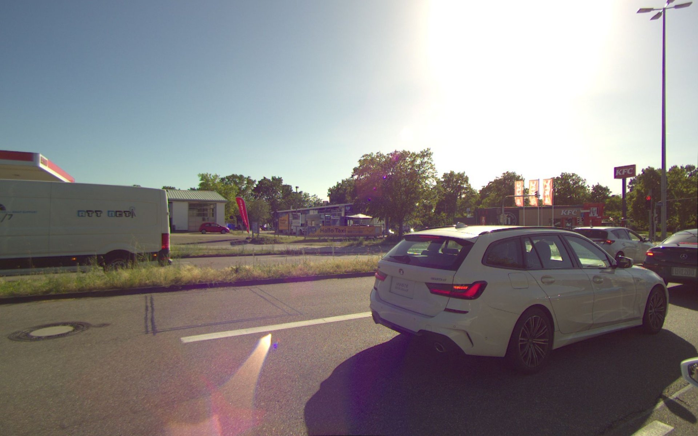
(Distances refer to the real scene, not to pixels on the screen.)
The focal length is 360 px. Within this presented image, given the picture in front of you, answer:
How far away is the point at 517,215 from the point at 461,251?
79653mm

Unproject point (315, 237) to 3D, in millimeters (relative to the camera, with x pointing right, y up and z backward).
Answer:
(-3379, -1493, -33261)

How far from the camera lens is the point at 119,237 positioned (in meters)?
9.57

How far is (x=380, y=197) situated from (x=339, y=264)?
22.9m

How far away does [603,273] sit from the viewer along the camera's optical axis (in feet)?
14.4

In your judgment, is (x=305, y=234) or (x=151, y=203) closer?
(x=151, y=203)

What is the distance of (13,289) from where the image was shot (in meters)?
6.50

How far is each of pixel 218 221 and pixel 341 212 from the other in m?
18.8

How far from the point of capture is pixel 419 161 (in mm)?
31732

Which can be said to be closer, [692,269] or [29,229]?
[692,269]

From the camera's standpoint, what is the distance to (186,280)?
26.0ft

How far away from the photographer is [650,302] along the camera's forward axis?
5.09 meters

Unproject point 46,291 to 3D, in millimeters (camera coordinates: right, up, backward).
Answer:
(-5651, -1271, -6623)

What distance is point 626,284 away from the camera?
462cm

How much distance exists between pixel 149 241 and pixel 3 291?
142 inches

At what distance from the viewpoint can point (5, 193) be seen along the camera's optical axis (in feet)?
27.9

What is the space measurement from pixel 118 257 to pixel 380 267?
8.51m

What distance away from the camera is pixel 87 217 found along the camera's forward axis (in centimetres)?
925

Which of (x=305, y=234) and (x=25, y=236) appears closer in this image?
(x=25, y=236)

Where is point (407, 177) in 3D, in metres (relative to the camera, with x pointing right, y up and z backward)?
(5.54, 4.08, -35.44)

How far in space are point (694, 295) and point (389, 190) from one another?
23.4m

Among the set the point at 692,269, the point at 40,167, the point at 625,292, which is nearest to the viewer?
the point at 625,292

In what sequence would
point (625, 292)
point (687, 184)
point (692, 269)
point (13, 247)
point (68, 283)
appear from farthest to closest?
point (687, 184), point (13, 247), point (692, 269), point (68, 283), point (625, 292)
